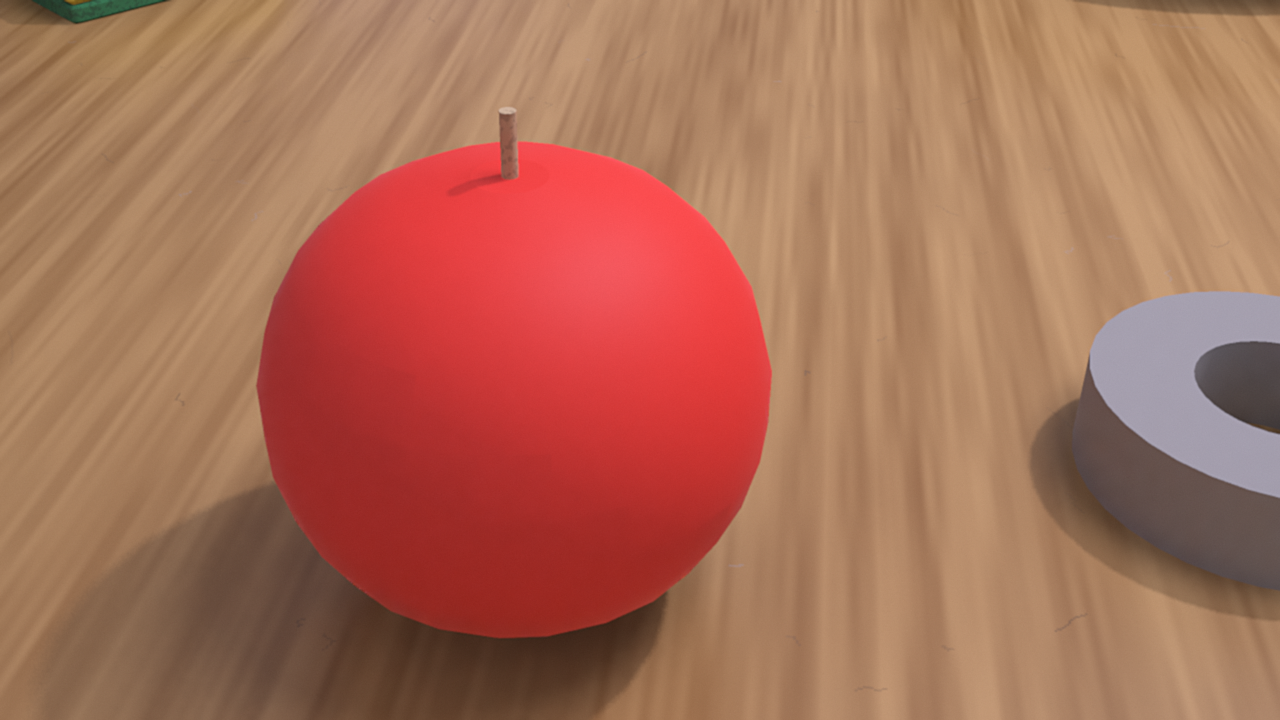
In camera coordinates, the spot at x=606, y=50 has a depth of 45.3 cm.
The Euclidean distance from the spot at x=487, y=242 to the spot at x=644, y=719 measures 7.8 cm.
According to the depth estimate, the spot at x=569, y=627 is 21.7 cm from the camera.
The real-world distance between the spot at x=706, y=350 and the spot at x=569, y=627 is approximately 4.7 cm.
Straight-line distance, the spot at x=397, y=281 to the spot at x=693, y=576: 8.2 cm.
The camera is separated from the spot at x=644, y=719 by 22.3 cm.
